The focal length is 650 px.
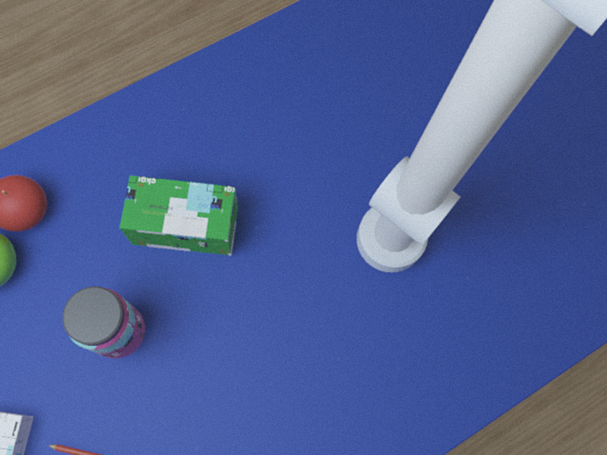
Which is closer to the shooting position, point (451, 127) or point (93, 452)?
point (451, 127)

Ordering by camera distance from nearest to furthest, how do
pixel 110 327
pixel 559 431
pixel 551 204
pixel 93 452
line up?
pixel 110 327
pixel 93 452
pixel 551 204
pixel 559 431

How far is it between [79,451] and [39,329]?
0.154 m

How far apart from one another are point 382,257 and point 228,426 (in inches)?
10.71

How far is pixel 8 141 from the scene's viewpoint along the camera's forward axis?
169.8 cm

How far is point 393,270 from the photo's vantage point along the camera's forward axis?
2.667 feet

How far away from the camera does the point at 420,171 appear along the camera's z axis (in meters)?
0.584

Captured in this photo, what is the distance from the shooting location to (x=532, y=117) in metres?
0.901

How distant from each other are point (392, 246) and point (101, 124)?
41.9 cm

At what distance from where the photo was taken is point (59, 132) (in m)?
0.862

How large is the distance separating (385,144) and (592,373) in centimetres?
103.9

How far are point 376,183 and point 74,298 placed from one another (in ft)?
1.325

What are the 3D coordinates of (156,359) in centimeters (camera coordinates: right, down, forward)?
(-17.7, 15.9, 78.1)

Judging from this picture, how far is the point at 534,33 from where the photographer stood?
1.234ft

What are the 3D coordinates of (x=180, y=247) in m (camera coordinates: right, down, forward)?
(-0.153, 0.025, 0.811)

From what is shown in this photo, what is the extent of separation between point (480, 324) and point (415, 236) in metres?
0.204

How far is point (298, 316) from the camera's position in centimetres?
80.4

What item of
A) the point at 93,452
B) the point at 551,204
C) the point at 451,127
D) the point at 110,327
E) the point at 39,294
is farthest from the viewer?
the point at 551,204

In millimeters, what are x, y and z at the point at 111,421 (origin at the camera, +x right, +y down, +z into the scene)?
(-224, 226, 758)

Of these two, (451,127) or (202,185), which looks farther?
(202,185)

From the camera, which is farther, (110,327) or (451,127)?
(110,327)

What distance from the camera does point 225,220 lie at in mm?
760

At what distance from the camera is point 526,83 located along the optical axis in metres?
0.430
